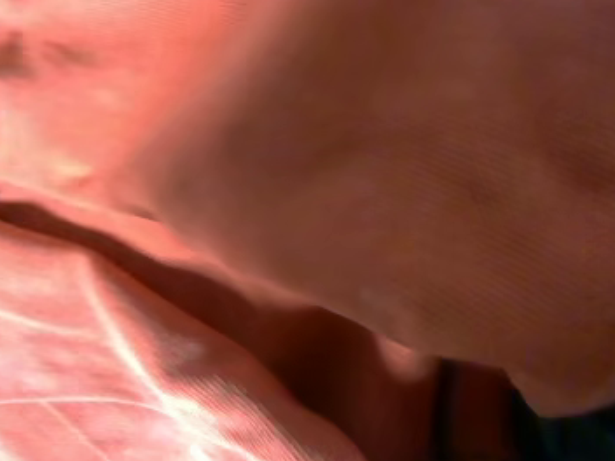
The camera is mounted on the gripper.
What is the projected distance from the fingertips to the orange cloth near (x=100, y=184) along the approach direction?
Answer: 3.5 cm
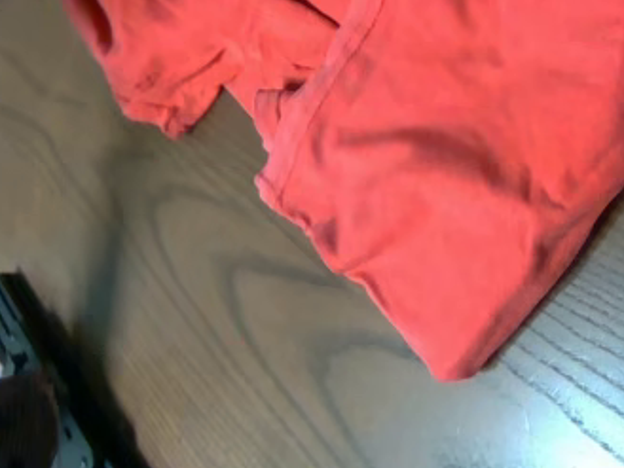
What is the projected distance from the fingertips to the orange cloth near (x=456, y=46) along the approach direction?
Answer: 17.6 cm
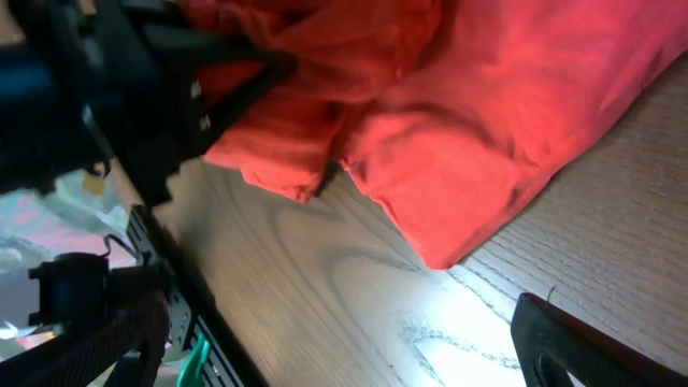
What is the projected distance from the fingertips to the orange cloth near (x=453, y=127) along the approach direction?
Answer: 14.2 cm
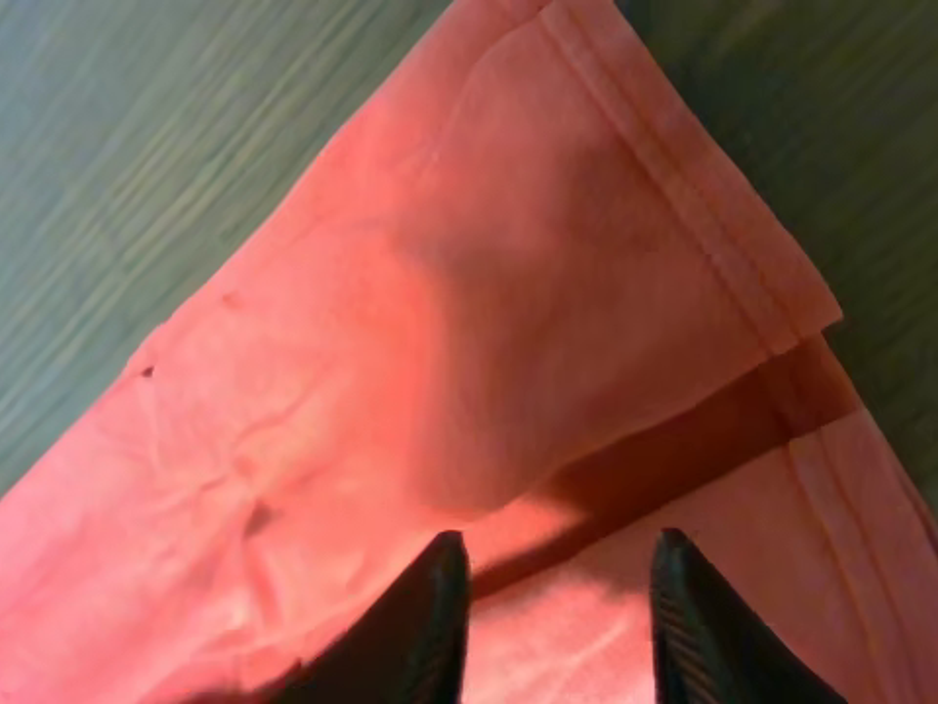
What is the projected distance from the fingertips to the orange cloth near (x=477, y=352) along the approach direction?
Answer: 5.8 cm
